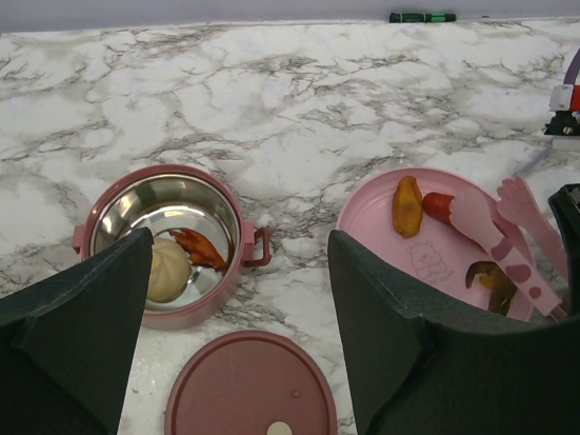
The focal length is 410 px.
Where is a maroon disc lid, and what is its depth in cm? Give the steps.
Location: (251, 382)
Opposite edges: (175, 382), (326, 382)
Span in pixels = 326 - 175 = 151 px
Actual span ≈ 13.3 cm
Depth = focal length × actual span / span in pixels = 410 × 13.3 / 151 = 36.1 cm
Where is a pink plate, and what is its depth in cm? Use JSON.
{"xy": [438, 256], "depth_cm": 43.2}
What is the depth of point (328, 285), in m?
0.416
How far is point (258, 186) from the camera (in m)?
0.468
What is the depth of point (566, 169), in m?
0.490
